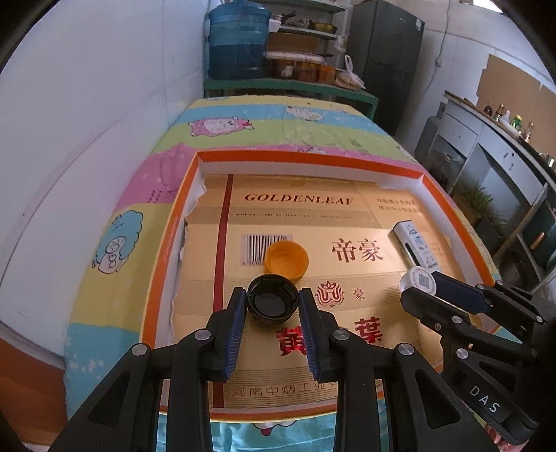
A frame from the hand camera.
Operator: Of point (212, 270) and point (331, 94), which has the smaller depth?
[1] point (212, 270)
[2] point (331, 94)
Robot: [1] point (212, 270)
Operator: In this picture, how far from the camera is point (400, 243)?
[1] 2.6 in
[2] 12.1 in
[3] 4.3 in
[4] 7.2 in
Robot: [4] 7.2 in
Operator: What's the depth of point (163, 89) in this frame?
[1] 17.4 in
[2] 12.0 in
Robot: [2] 12.0 in
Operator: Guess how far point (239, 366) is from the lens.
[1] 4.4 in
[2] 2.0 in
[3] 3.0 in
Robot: [1] 4.4 in
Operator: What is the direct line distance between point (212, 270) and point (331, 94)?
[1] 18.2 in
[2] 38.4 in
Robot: [2] 38.4 in
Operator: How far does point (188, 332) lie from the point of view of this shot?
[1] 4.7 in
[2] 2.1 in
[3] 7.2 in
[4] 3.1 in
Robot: [1] 4.7 in
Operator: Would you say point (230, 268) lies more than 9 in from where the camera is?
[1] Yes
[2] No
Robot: [2] No
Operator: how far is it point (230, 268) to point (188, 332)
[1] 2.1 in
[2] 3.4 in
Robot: [1] 2.1 in
